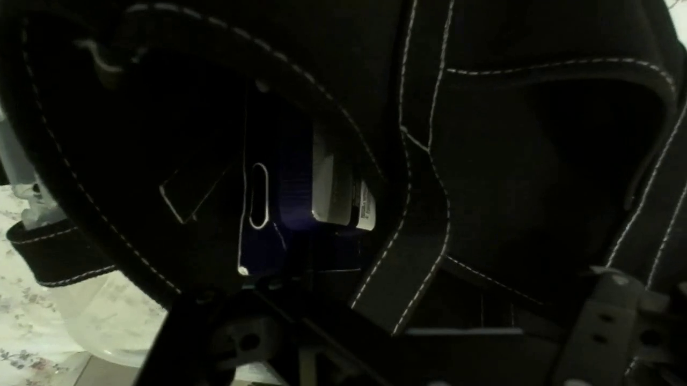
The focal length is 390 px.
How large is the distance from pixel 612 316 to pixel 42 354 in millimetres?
931

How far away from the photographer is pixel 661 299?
0.372 ft

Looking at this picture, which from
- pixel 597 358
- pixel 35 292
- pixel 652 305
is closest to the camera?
pixel 597 358

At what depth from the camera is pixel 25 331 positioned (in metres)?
0.691

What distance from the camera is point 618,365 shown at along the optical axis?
0.076 metres

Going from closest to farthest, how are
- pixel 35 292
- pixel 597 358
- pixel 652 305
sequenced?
pixel 597 358 → pixel 652 305 → pixel 35 292

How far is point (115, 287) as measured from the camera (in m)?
0.609

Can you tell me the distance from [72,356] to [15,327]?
106 mm

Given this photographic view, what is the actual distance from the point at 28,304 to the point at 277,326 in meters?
0.746

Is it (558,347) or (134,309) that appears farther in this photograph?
(134,309)

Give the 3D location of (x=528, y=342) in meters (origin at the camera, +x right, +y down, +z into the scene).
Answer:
(0.043, 0.035, 0.093)

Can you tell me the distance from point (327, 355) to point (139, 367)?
2.455 feet

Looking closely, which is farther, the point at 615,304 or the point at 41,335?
the point at 41,335

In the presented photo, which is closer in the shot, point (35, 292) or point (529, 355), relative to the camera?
point (529, 355)

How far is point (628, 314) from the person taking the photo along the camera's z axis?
0.094 m

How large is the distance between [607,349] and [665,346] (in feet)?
0.161

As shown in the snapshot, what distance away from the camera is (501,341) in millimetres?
93

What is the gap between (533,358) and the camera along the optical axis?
0.288 feet

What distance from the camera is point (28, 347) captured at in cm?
71.9

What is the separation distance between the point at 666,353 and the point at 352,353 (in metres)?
0.097

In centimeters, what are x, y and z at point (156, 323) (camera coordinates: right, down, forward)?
(-31.2, 21.0, 64.8)

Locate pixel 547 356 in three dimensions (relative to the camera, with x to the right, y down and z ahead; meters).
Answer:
(0.044, 0.035, 0.086)

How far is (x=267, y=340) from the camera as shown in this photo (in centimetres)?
11.5
